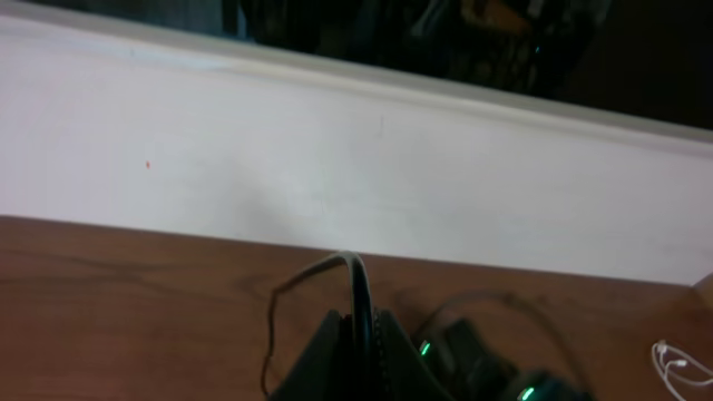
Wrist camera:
How much farther from the camera is the surface at 544,222 than the surface at 142,358? In m, please. Format: JSON

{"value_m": 0.187}

Which object, the surface at 172,217 or the surface at 672,42, has more distance to the camera? Format: JSON

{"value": "surface at 672,42"}

From where this photo was taken, how far away is the surface at 76,332? In m, please. Format: JSON

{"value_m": 0.542}

how far away is the surface at 231,78 from the camera in this shot
In m, please. Format: JSON

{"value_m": 0.498}

Is the gap between the camera and the surface at 154,67 smaller than 1 metre? Format: JSON

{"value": true}

